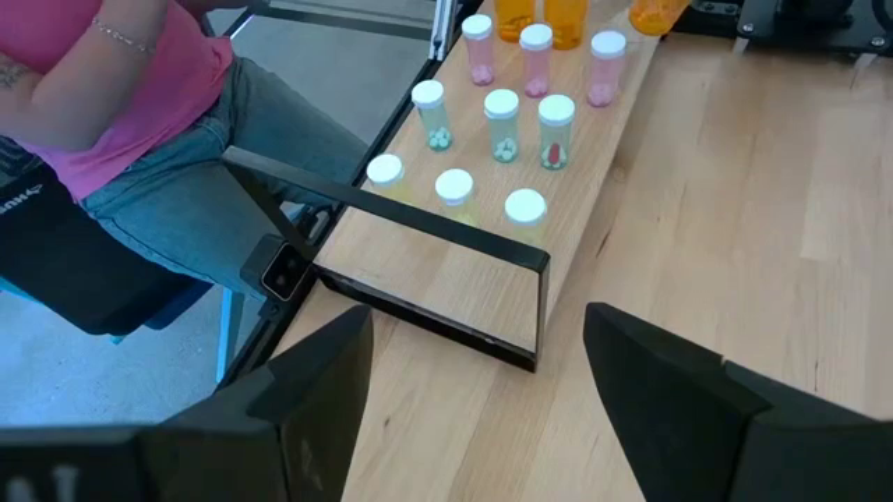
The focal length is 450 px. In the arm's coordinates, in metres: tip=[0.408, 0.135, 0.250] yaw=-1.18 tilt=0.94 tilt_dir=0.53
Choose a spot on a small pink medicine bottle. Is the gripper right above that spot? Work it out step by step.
Small pink medicine bottle: pixel (609, 41)
Spot straight below the gripper: (527, 464)
Gap right in the image ~ 0.098 m
Gap up in the image ~ 0.294 m
Image right, in the arm's axes = (cos(yaw), sin(yaw)) = (cos(-1.18), sin(-1.18)) = (0.381, -0.925)
Image up, in the arm's axes = (-sin(yaw), cos(yaw)) = (0.925, 0.381)
Move = gap right * image right + gap up * image up = 0.098 * (0.381, -0.925) + 0.294 * (0.925, 0.381) = (0.309, 0.021) m
New position = tip + move = (0.408, 0.135) + (0.309, 0.021) = (0.717, 0.156) m
Distance to move = sqrt(0.309**2 + 0.021**2) = 0.310 m
Lined up (within 0.02 m)? 0.310 >= 0.02, so no
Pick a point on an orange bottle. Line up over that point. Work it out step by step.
Orange bottle: pixel (568, 29)
Spot straight below the gripper: (527, 464)
Gap right in the image ~ 0.079 m
Gap up in the image ~ 0.373 m
Image right, in the arm's axes = (cos(yaw), sin(yaw)) = (cos(-1.18), sin(-1.18)) = (0.381, -0.925)
Image up, in the arm's axes = (-sin(yaw), cos(yaw)) = (0.925, 0.381)
Move = gap right * image right + gap up * image up = 0.079 * (0.381, -0.925) + 0.373 * (0.925, 0.381) = (0.375, 0.069) m
New position = tip + move = (0.408, 0.135) + (0.375, 0.069) = (0.783, 0.204) m
Distance to move = sqrt(0.375**2 + 0.069**2) = 0.381 m
Lined up before moving (within 0.02 m)? 0.381 >= 0.02, so no
